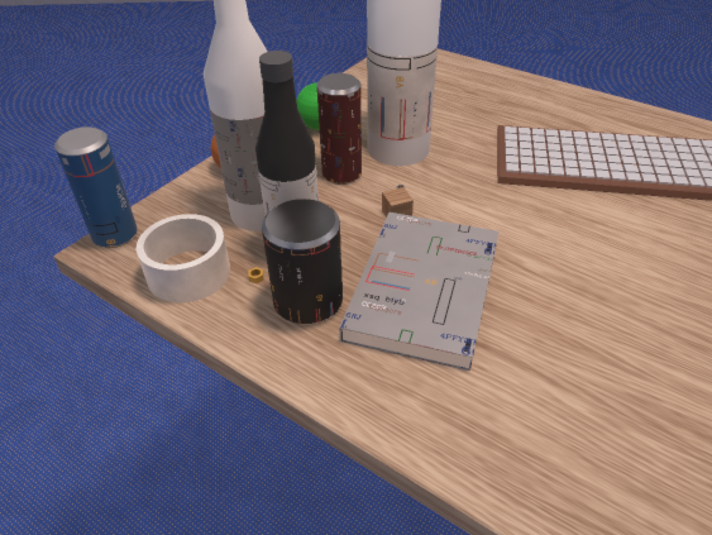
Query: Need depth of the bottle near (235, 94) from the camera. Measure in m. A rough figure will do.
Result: 0.62 metres
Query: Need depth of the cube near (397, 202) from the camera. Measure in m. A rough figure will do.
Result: 0.73 metres
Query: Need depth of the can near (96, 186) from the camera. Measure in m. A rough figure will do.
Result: 0.66 metres
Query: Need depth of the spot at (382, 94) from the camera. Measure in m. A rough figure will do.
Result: 0.77 metres
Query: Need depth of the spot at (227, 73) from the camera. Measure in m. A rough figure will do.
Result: 0.61 metres
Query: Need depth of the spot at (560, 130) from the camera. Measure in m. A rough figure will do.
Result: 0.86 metres
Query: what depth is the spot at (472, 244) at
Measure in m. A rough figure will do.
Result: 0.68 metres
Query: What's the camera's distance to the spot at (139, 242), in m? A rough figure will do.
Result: 0.65 metres
